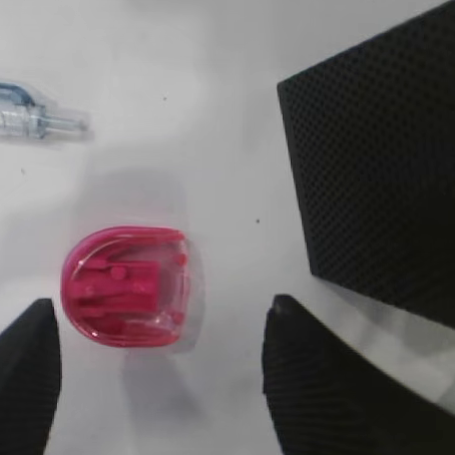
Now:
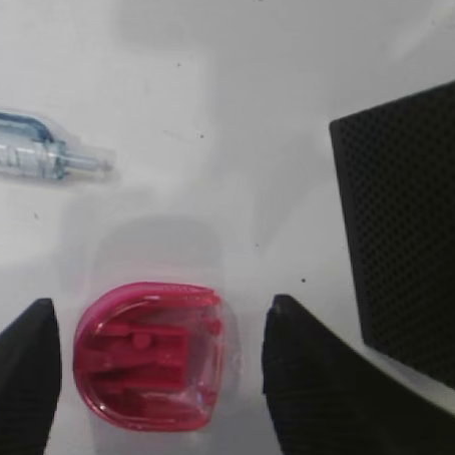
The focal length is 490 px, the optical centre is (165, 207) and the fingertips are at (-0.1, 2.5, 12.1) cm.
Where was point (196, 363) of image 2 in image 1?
[166, 290]
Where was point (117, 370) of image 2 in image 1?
[98, 297]
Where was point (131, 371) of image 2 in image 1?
[110, 298]
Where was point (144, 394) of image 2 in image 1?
[122, 317]
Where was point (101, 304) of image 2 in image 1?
[83, 244]
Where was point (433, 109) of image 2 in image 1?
[359, 62]
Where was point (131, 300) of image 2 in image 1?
[108, 239]
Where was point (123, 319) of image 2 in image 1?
[102, 255]
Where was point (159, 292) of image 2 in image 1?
[132, 232]
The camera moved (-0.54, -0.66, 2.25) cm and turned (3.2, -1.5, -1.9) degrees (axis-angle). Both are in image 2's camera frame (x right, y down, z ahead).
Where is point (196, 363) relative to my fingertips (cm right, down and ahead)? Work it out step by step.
In image 1: (166, 290)
Lens distortion: small
Corrected for the turn = (166, 290) rotated by (-3.2, 1.5, 1.9) degrees = (176, 319)
Shift in y = 319 - 363 = -44 px
Pixels from centre = 319 - 207 = 112 px
Depth = (focal length × move down - pixels from centre × move ahead) / shift = (490 × (-0.66) - 112 × 2.25) / (-44) = (-323.4 - 252) / (-44) = -575.4 / (-44) = 13.1 cm
Right of the camera = (x - centre x) × depth / focal length = (196 - 165) × 13.1 / 490 = 0.8 cm
Down from the camera = (y - centre y) × depth / focal length = (363 - 207) × 13.1 / 490 = 4.2 cm
Offset = (right, down, depth) - fingertips = (0.8, 4.2, 13.1) - (-0.1, 2.5, 12.1) = (0.9, 1.7, 1.0) cm
If I closed now, would that point be between the fingertips? no
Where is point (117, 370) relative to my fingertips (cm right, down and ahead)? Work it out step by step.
In image 1: (98, 297)
Lens distortion: small
Corrected for the turn = (98, 297) rotated by (-3.2, 1.5, 1.9) degrees = (107, 323)
Shift in y = 323 - 370 = -47 px
Pixels from centre = 323 - 207 = 116 px
Depth = (focal length × move down - pixels from centre × move ahead) / shift = (490 × (-0.66) - 116 × 2.25) / (-47) = (-323.4 - 261) / (-47) = -584.4 / (-47) = 12.4 cm
Right of the camera = (x - centre x) × depth / focal length = (117 - 165) × 12.4 / 490 = -1.2 cm
Down from the camera = (y - centre y) × depth / focal length = (370 - 207) × 12.4 / 490 = 4.1 cm
Offset = (right, down, depth) - fingertips = (-1.2, 4.1, 12.4) - (-0.1, 2.5, 12.1) = (-1.1, 1.6, 0.3) cm
If I closed now, would that point be between the fingertips? maybe
